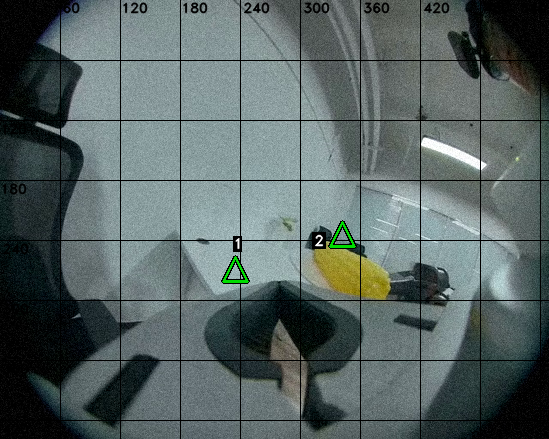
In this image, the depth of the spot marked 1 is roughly 1.6 ft.
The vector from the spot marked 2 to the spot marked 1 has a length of 9.4 ft.
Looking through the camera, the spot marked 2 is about 9.2 ft away.
